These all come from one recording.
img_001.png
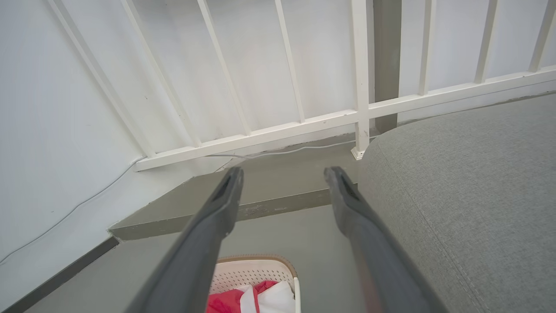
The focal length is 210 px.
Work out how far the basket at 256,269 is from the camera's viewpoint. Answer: 48.6 cm
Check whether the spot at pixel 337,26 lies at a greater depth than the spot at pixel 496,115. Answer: Yes
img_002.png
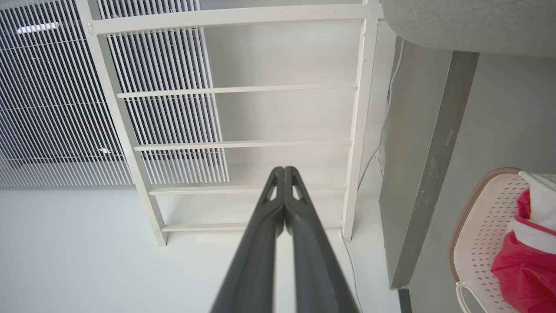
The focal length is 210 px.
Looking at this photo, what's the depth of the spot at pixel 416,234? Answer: 75.8 cm
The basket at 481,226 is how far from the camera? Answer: 40.7 cm
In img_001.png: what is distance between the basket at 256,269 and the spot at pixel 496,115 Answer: 54.9 cm
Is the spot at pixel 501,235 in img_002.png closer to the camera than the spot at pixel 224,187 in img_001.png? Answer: No
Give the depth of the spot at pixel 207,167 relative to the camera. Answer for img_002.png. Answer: 93.9 cm
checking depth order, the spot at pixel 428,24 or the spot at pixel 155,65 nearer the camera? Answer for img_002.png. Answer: The spot at pixel 428,24
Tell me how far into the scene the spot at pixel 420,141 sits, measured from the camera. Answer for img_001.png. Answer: 36.3 cm
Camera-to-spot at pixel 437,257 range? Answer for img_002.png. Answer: 70.0 cm
